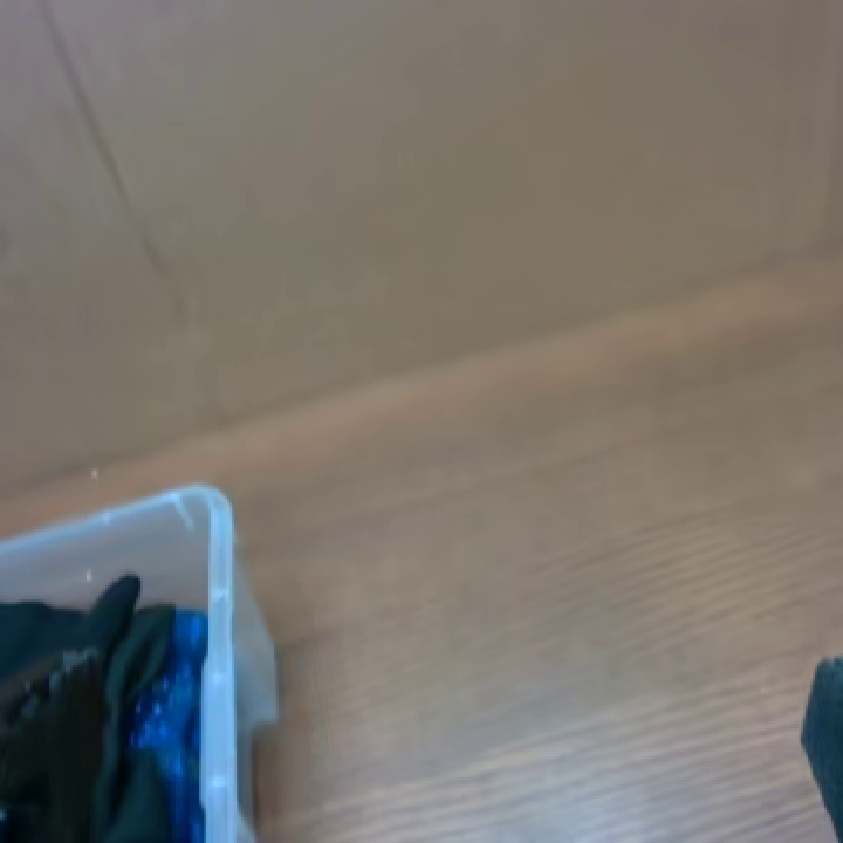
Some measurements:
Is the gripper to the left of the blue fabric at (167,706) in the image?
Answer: Nope.
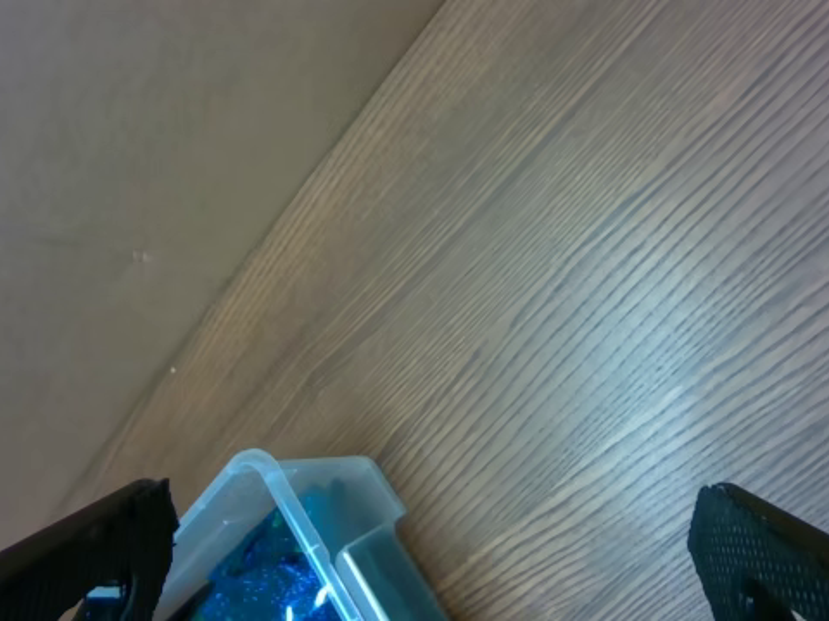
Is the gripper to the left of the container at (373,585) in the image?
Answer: Nope.
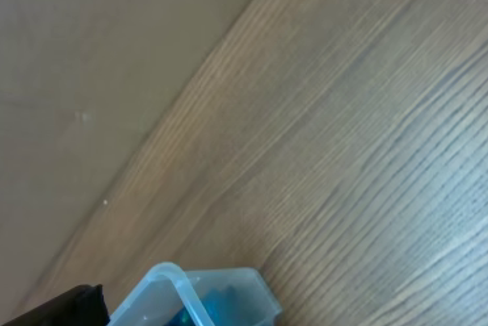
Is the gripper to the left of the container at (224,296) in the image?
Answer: Nope.
